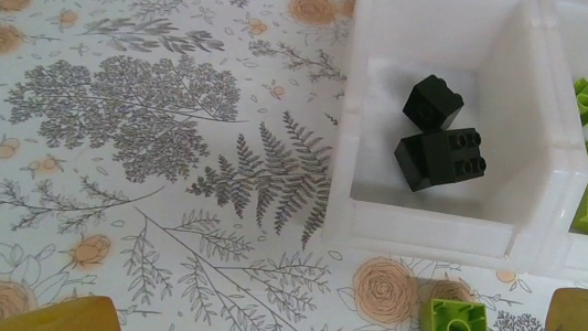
<question>To centre the black lego cube seen at <434, 106> in the next shot, should the wrist yaw left or right?</question>
<answer>Right.</answer>
<question>In the camera view, is neither 'the gripper is left of the black lego cube seen at <434, 106>' nor 'the black lego cube seen at <434, 106> is right of the gripper' false?</question>
<answer>Yes.</answer>
